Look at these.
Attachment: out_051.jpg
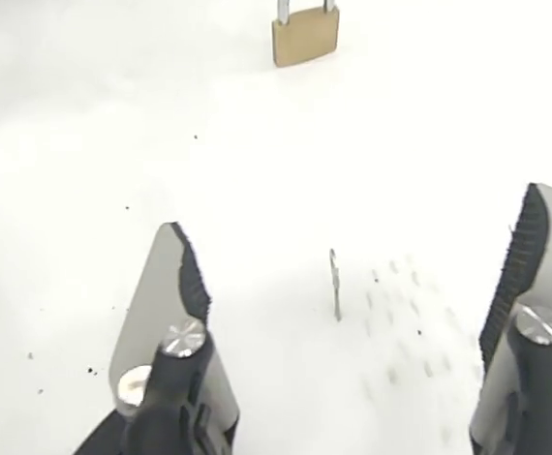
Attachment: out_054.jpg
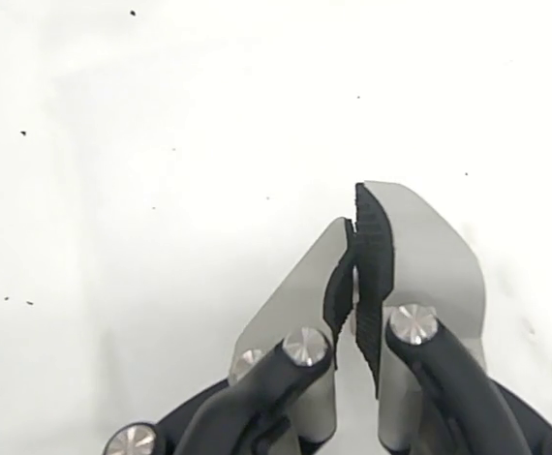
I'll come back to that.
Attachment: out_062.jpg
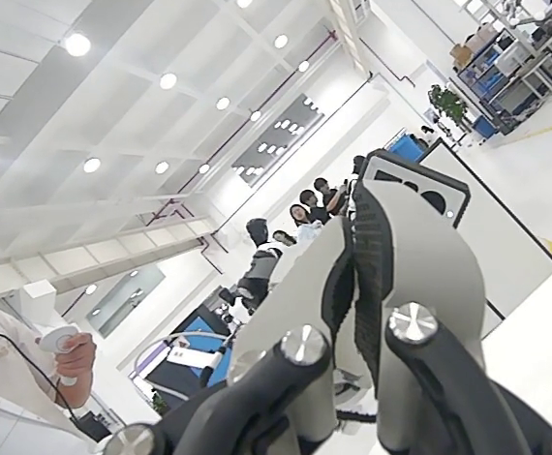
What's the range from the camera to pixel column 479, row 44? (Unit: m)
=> 5.655 metres
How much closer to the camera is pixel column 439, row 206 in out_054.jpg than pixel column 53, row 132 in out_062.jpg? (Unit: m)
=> 4.510 metres
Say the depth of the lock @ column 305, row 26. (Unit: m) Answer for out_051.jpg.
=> 0.289 metres
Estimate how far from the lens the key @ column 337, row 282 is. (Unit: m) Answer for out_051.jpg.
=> 0.236 metres
